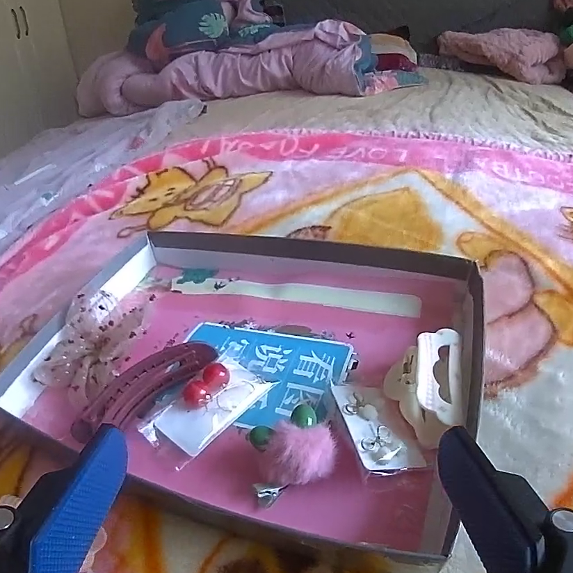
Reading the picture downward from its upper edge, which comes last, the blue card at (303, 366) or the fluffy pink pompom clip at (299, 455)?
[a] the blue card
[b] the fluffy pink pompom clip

[b] the fluffy pink pompom clip

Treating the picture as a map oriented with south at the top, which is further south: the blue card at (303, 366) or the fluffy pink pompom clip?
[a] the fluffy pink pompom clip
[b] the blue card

[b] the blue card

